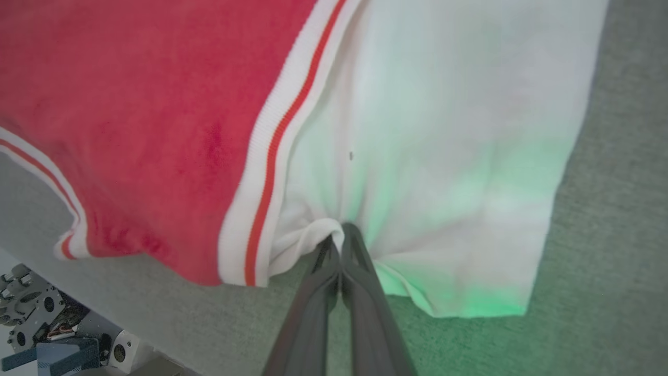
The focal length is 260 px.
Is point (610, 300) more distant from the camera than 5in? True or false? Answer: false
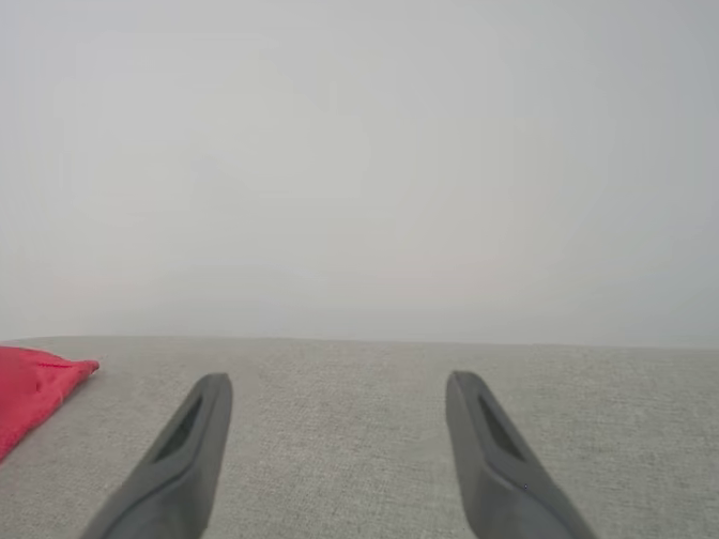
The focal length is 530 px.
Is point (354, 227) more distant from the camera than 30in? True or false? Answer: false
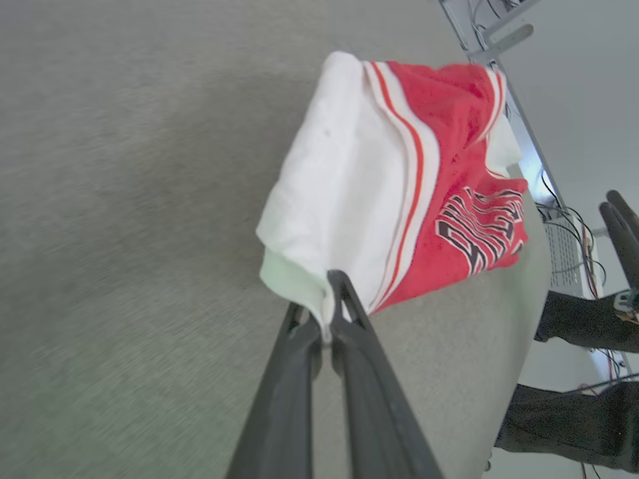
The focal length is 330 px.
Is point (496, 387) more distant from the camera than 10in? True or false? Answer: true
